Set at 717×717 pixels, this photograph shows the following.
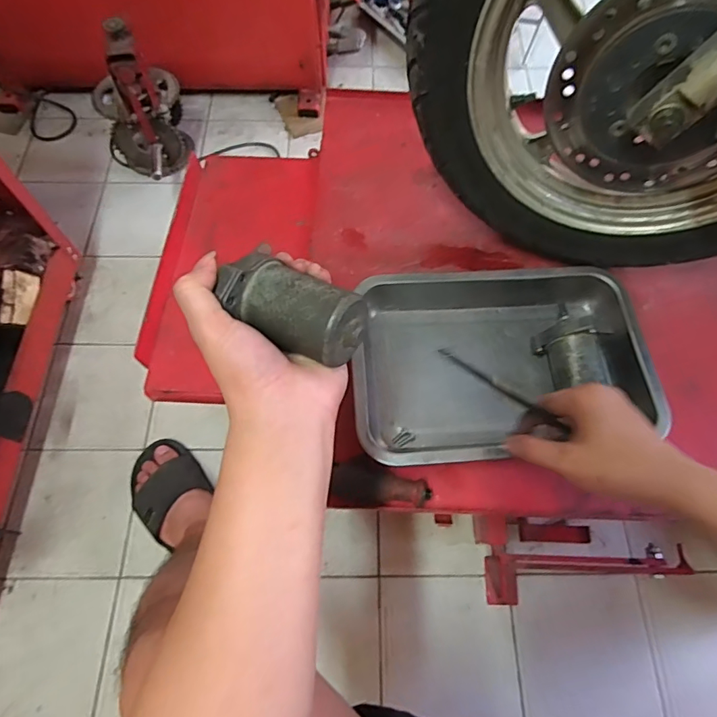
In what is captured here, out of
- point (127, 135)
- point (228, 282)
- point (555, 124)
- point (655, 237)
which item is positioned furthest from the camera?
point (127, 135)

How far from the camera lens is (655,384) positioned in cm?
48.6

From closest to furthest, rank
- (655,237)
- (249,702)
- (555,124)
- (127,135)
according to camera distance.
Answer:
(249,702) → (555,124) → (655,237) → (127,135)

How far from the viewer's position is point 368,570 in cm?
75.5

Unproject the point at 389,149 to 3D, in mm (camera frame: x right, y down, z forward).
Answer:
(44, -289, 672)

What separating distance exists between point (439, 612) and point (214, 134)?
1.09 m

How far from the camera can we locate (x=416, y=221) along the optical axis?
24.74 inches

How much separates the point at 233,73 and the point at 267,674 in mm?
1265

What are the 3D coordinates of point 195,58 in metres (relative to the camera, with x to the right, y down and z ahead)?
(-0.382, -0.704, 1.145)

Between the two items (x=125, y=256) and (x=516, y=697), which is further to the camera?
(x=125, y=256)

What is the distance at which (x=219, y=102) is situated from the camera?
3.888ft

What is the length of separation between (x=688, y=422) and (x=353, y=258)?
1.393 ft

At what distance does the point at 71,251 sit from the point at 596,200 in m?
0.88

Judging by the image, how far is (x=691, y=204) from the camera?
0.49 metres

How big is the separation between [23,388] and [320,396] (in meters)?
0.74

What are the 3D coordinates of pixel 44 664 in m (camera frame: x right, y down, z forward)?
(-0.448, 0.438, 0.707)

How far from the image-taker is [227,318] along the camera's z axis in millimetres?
292

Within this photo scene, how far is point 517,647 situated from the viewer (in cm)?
71.3

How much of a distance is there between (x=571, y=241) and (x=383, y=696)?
0.65 metres

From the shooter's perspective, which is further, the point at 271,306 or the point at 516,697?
the point at 516,697

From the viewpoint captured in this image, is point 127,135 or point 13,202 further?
point 127,135

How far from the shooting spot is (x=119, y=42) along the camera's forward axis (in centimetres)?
84.2

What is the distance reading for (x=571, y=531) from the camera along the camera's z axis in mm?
719
